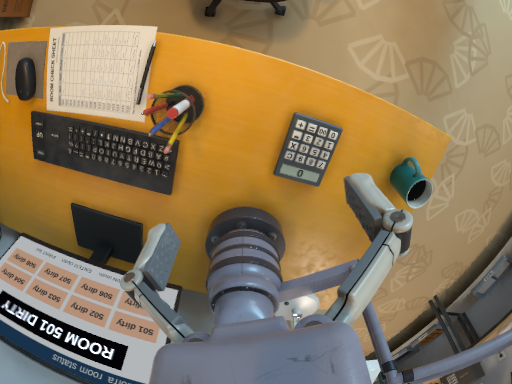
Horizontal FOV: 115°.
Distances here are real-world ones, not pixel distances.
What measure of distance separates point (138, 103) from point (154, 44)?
5.12 inches

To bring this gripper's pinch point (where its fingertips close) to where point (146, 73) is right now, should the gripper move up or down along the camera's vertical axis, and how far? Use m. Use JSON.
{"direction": "up", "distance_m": 0.253}

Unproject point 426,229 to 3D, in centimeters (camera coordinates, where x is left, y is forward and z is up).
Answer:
(-130.1, 162.4, -28.6)

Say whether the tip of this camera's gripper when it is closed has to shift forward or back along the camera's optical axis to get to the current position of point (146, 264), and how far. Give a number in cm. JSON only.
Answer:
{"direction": "back", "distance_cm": 2.5}

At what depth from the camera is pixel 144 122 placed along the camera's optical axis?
509 millimetres

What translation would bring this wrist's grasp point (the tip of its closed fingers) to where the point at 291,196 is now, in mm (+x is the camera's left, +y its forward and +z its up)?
(-85, 479, -1)

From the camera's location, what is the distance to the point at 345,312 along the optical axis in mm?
65

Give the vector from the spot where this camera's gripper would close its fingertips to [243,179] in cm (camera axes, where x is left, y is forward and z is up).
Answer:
(2.9, 45.4, 3.9)

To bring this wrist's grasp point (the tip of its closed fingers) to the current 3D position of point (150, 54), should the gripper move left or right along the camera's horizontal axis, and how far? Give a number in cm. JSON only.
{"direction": "left", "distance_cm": 21.2}

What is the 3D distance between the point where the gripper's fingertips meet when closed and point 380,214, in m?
0.062

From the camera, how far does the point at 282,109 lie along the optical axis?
1.658ft

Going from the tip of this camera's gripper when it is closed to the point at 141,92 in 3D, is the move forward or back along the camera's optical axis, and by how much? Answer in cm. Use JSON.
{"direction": "forward", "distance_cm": 33.9}

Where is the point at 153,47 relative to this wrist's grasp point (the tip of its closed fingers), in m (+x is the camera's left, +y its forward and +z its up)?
(0.205, 0.294, 0.299)

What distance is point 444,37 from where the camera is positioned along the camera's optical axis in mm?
967

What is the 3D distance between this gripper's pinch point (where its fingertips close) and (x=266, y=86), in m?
0.417

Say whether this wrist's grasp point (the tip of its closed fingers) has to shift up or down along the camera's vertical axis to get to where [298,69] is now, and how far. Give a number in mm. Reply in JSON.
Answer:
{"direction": "up", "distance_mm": 255}

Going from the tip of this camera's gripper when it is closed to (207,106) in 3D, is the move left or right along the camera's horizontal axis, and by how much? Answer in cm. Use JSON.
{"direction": "left", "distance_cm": 10.0}

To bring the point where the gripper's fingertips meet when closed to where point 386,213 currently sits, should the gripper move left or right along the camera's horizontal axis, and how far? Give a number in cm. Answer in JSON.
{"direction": "right", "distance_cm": 4.9}
